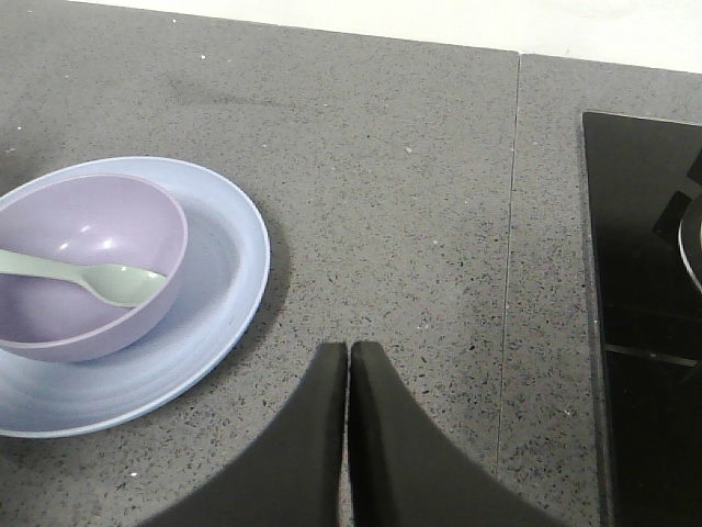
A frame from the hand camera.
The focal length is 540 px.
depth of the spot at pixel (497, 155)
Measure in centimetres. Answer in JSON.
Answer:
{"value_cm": 48.1}
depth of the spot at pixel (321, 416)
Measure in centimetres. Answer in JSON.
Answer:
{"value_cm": 8.5}
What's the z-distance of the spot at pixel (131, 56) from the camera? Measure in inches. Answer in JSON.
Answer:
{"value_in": 23.9}
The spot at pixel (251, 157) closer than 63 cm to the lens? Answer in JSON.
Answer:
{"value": true}
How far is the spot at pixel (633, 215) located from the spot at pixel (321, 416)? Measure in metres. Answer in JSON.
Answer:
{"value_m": 0.408}
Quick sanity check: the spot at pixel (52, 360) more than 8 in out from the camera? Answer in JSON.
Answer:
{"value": true}
